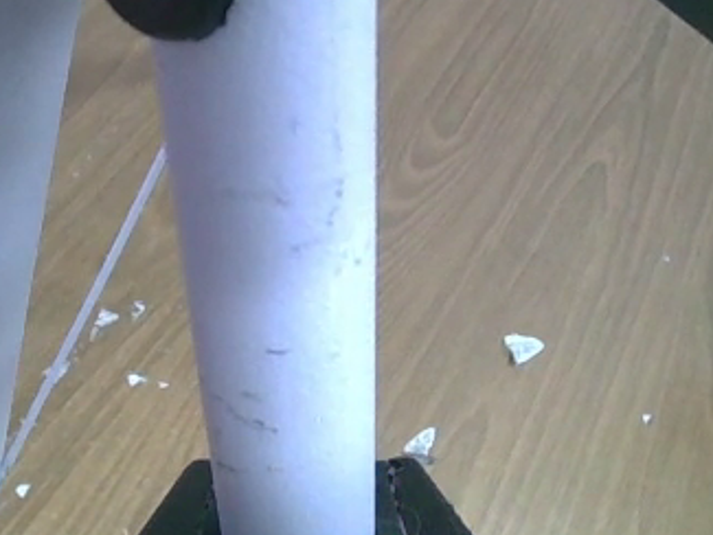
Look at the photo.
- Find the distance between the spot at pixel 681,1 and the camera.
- Approximately 9.9 cm.
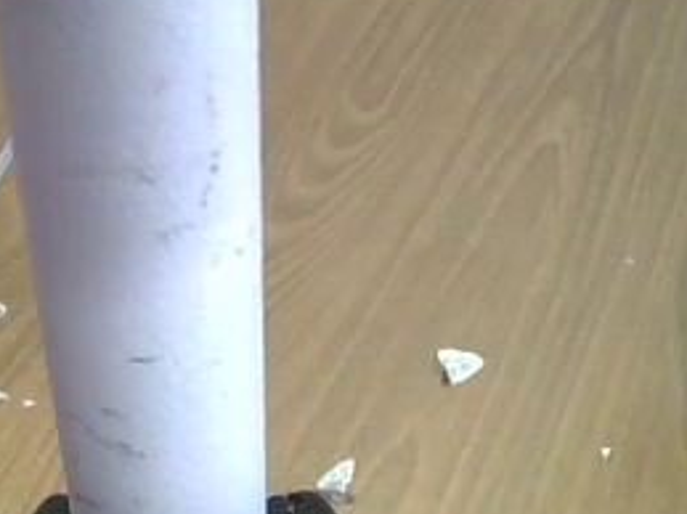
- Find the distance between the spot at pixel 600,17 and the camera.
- Approximately 49.1 cm.
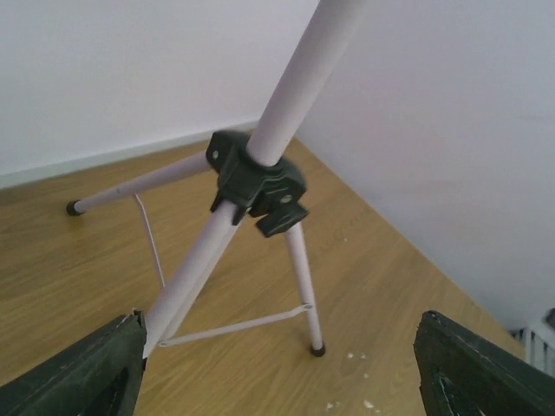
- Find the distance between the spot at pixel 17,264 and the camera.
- Approximately 34.9 cm.
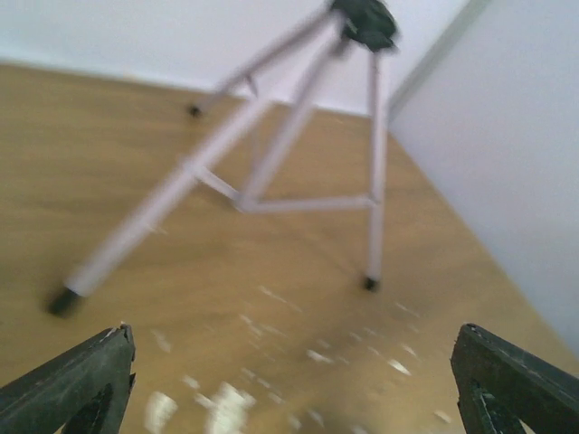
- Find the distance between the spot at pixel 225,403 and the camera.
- Approximately 29.8 cm.
